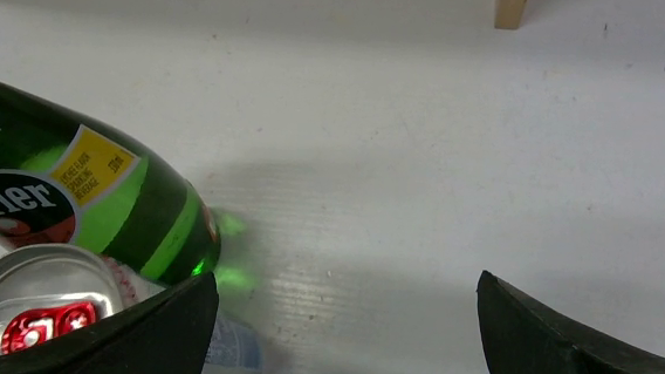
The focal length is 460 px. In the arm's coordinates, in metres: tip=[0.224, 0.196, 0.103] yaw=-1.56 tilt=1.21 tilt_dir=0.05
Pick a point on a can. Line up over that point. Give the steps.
Can: at (40, 292)
Spot straight below the gripper: (374, 327)
Gap right in the picture: about -0.078 m
Gap up in the picture: about -0.007 m (measured parallel to the ground, though from here the point appears above the landing spot)
Picture right, in the arm's axes = (cos(yaw), sin(yaw)) = (cos(-1.56), sin(-1.56)) = (0.011, -1.000)
Picture up, in the arm's axes = (-sin(yaw), cos(yaw)) = (1.000, 0.011)
Move = gap right * picture right + gap up * picture up = -0.078 * (0.011, -1.000) + (-0.007) * (1.000, 0.011) = (-0.008, 0.078) m
Goal = tip + move = (0.224, 0.196) + (-0.008, 0.078) = (0.216, 0.274) m
Length of the move = sqrt((-0.008)^2 + 0.078^2) = 0.078 m
Lined up before the move (within 0.02 m)? 0.078 >= 0.02, so no
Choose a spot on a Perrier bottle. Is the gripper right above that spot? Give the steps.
Perrier bottle: at (61, 177)
Spot straight below the gripper: (374, 327)
Gap right in the picture: about -0.093 m
Gap up in the picture: about 0.035 m
Picture right, in the arm's axes = (cos(yaw), sin(yaw)) = (cos(-1.56), sin(-1.56)) = (0.011, -1.000)
Picture up, in the arm's axes = (-sin(yaw), cos(yaw)) = (1.000, 0.011)
Move = gap right * picture right + gap up * picture up = -0.093 * (0.011, -1.000) + 0.035 * (1.000, 0.011) = (0.034, 0.093) m
Goal = tip + move = (0.224, 0.196) + (0.034, 0.093) = (0.258, 0.289) m
Length of the move = sqrt(0.034^2 + 0.093^2) = 0.099 m
Lined up (within 0.02 m)? 0.099 >= 0.02, so no
